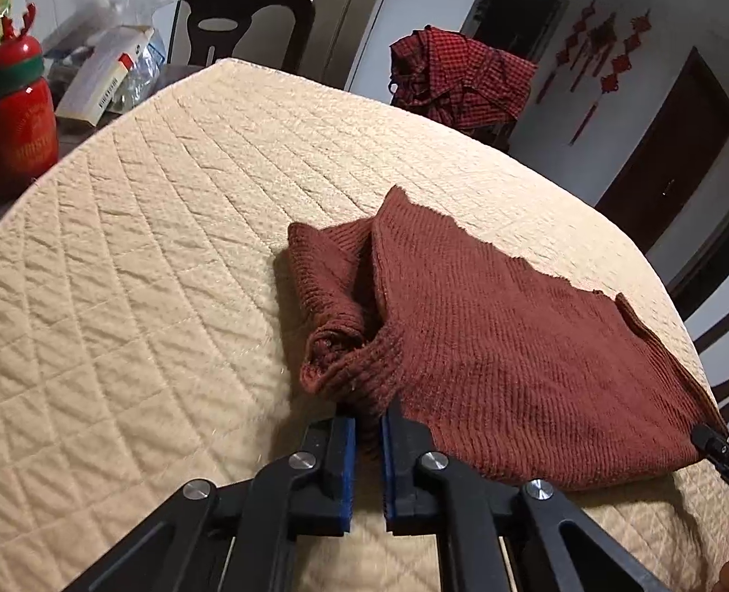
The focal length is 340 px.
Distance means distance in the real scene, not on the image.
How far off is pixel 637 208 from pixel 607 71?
3.599 feet

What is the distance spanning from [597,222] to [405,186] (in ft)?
1.447

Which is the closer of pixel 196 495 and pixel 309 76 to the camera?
pixel 196 495

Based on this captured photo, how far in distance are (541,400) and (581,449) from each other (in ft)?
0.125

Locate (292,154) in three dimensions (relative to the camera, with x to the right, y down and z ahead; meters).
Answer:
(-0.065, -0.129, 0.290)

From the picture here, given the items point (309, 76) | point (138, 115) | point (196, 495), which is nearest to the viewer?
point (196, 495)

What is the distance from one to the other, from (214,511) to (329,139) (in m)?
0.350

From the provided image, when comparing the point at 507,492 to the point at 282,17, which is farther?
the point at 282,17

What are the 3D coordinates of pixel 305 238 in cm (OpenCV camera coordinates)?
(-3.3, -3.2, 18.7)

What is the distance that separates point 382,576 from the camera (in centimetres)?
10.2

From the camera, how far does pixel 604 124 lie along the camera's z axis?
180.8cm

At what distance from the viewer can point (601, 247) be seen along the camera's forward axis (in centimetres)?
43.7

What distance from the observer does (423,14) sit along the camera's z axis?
1195mm

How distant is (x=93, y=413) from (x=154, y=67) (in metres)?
0.396

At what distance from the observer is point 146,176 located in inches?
8.23

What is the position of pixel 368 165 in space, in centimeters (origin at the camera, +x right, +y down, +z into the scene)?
(0.4, -12.8, 32.1)

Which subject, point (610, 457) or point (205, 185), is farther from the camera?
point (205, 185)

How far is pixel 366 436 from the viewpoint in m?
0.113

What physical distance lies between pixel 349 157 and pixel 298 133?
65 millimetres

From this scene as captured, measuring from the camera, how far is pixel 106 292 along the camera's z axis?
142 mm

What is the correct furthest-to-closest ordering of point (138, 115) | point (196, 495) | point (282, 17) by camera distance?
point (282, 17)
point (138, 115)
point (196, 495)

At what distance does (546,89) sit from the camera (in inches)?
94.94

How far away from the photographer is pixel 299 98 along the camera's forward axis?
406mm
